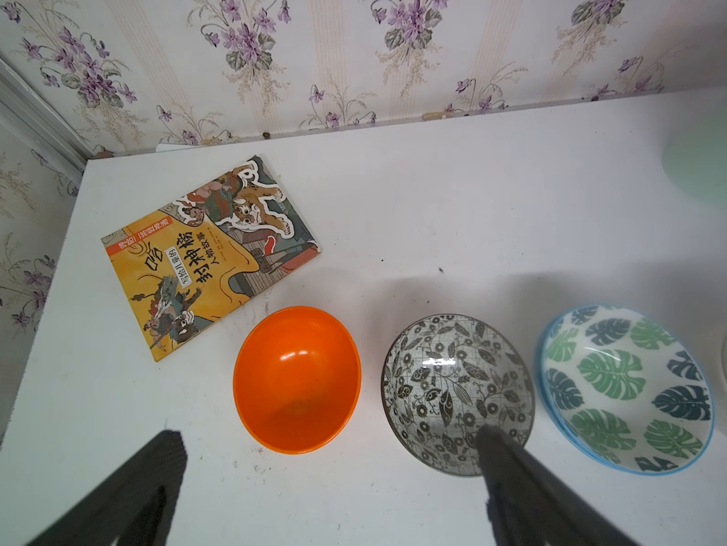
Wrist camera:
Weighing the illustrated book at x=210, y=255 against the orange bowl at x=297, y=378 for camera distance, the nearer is the orange bowl.
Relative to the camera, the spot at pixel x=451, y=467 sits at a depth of 25 cm.
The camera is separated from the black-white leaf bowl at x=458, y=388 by 31 cm.
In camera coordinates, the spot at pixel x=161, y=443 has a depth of 8 cm.
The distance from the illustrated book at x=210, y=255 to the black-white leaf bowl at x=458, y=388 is 32 cm.
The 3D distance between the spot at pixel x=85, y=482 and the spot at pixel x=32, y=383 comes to 13 cm.
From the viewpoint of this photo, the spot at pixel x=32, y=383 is 32 cm away.
